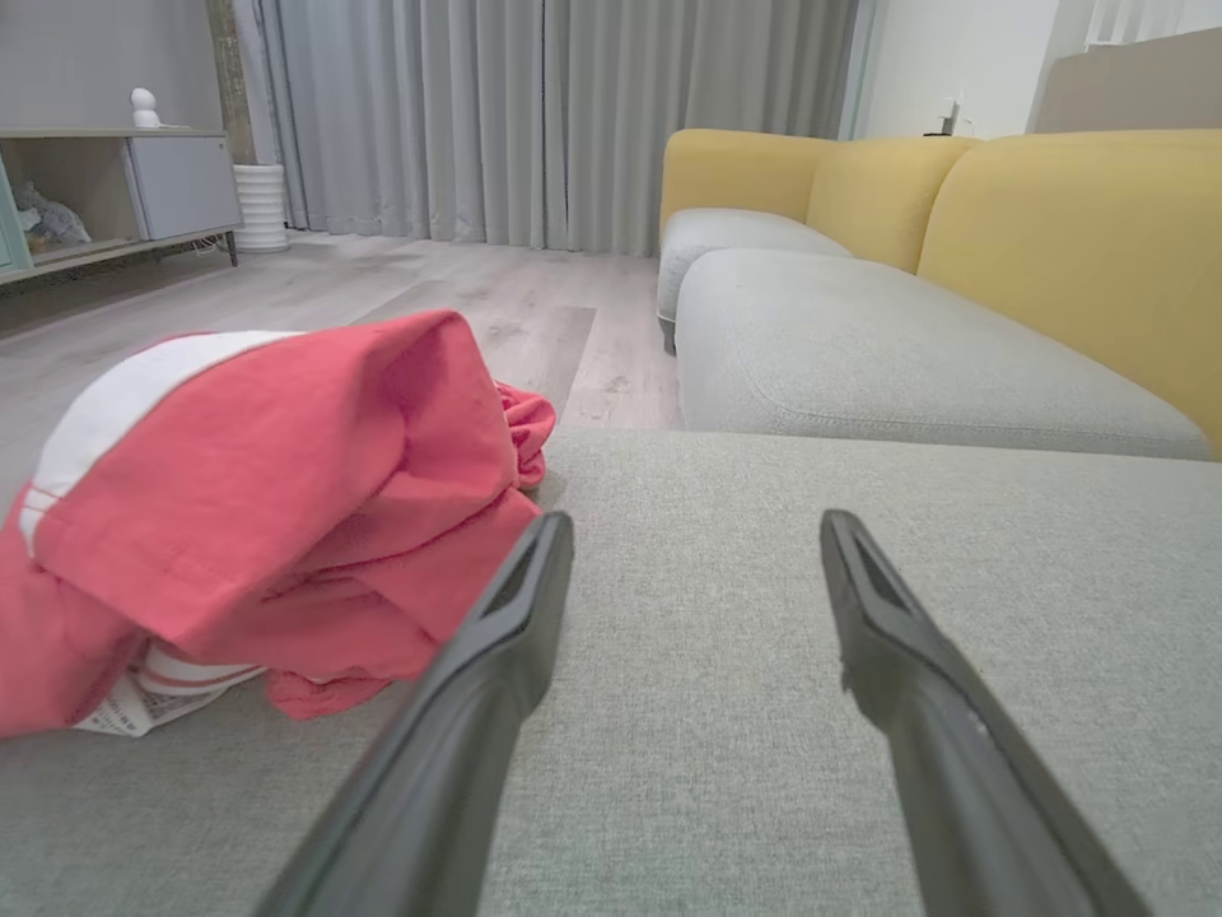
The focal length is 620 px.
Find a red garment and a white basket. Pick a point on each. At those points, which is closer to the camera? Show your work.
Red garment: at (273, 511), depth ~ 15.3 cm
White basket: at (262, 237), depth ~ 278.4 cm
Compare the depths: 15.3 < 278.4
Answer: red garment
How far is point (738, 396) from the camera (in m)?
0.736
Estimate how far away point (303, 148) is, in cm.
327.3
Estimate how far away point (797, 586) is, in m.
0.290
